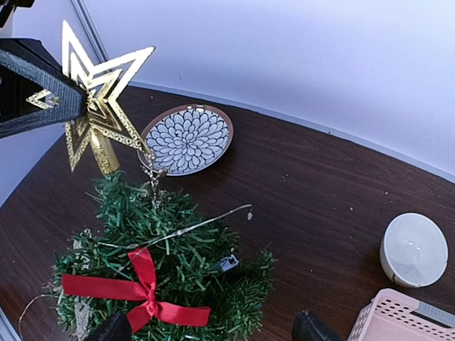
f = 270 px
[request] From the camera, how far is the star near (104, 122)? (Unit: centimetres) Answer in a sentence.
[reply] I'd say 13.8 cm.
[request] Quick check: the patterned plate near (188, 137) wider than 40 cm? (Y/N)
[reply] N
[request] I need to know which is nearer the camera, the white bowl near (413, 251) or the patterned plate near (188, 137). Tell me briefly.
[reply] Closer: the white bowl
